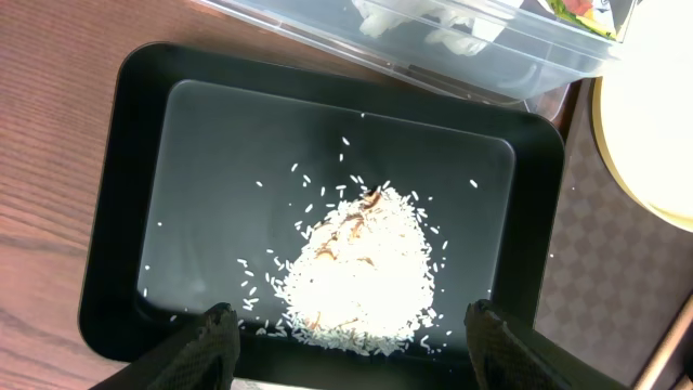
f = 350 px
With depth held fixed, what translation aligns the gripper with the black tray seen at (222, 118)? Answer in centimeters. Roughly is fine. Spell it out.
left by nine centimetres and up by one centimetre
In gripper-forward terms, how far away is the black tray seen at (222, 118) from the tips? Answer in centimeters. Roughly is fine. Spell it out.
seventeen centimetres
